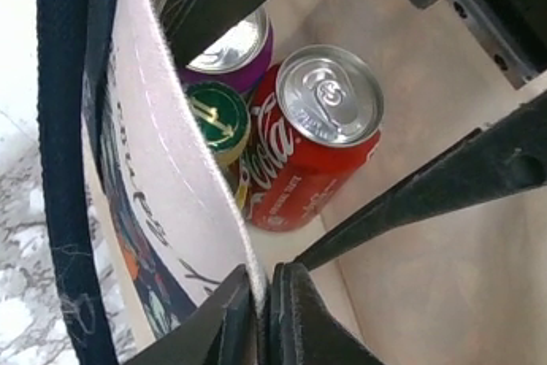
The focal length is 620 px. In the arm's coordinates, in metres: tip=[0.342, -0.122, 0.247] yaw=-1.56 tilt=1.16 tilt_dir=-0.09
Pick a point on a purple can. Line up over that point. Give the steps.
Purple can: at (232, 49)
Going straight down, the gripper lands at: (190, 335)
Error right in the picture: about 0.004 m
Error up in the picture: about 0.121 m
Picture right, in the arm's axes = (cos(yaw), sin(yaw)) = (cos(-1.56), sin(-1.56)) = (0.011, -1.000)
Picture up, in the arm's axes = (-sin(yaw), cos(yaw)) = (1.000, 0.011)
Move = error right * picture right + error up * picture up = 0.004 * (0.011, -1.000) + 0.121 * (1.000, 0.011) = (0.121, -0.003) m
Target = tip + move = (0.342, -0.122) + (0.121, -0.003) = (0.463, -0.125) m
Distance to move = sqrt(0.121^2 + (-0.003)^2) = 0.121 m
Lined up before the move (within 0.02 m)? 0.121 >= 0.02, so no
